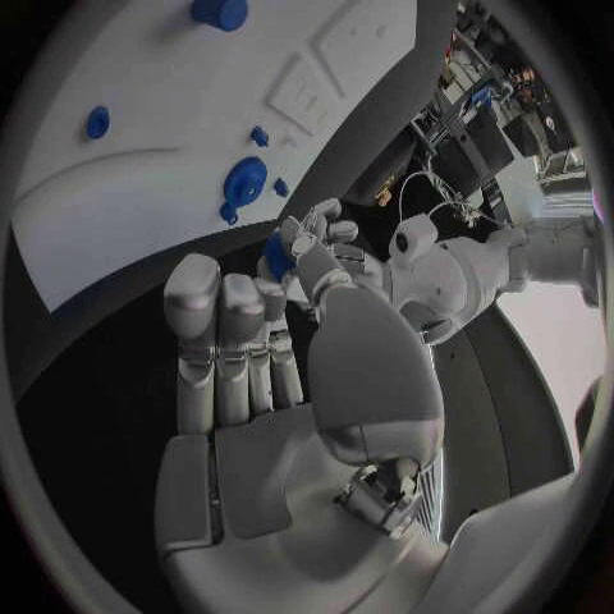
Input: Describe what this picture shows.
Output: A fisheye view from a robot's wrist shows its grey jointed hand in front, another robot hand and arm beyond it, and a pale panel with blue parts on it.
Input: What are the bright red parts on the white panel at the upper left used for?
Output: Those parts are blue, not red.
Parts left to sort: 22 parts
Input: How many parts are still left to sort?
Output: There are 22 parts left to sort.
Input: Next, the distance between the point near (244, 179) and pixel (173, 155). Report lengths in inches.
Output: About 3.5 inches.
